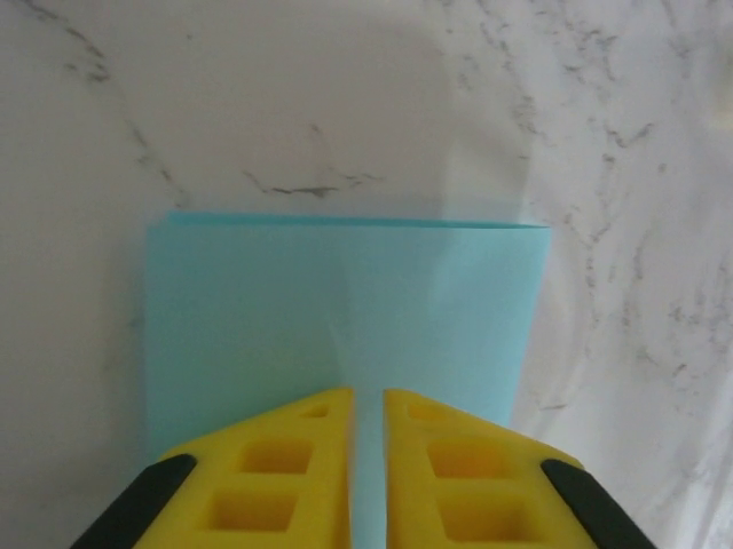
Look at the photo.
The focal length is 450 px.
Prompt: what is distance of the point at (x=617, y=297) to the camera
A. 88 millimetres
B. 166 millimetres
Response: B

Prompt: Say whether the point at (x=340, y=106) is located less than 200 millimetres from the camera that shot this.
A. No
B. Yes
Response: B

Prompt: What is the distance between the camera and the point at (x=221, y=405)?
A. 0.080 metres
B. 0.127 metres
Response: A

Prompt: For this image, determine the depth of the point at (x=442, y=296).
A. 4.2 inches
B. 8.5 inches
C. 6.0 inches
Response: A

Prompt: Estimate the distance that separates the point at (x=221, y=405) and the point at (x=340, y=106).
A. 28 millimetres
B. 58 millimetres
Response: B

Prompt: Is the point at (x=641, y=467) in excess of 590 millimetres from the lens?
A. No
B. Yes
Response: A

